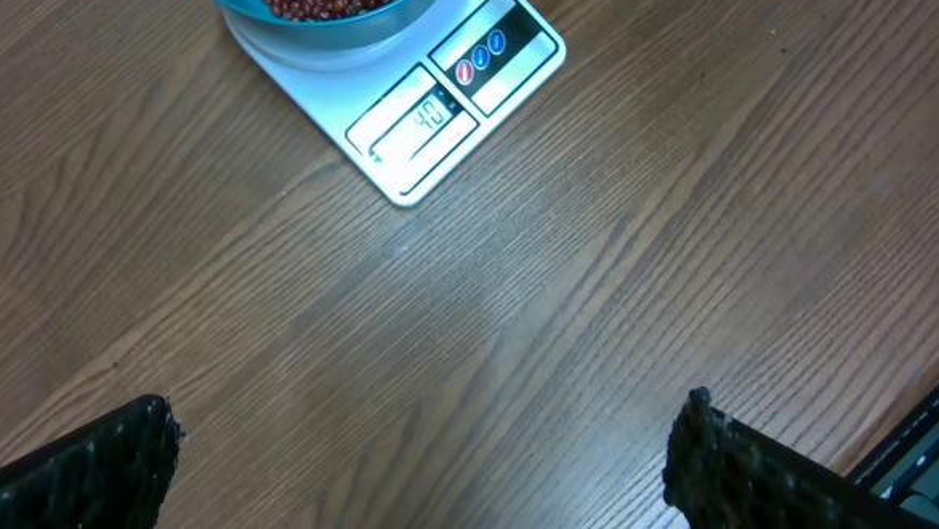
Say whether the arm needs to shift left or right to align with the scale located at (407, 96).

Left.

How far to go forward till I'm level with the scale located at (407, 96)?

26.4 centimetres.

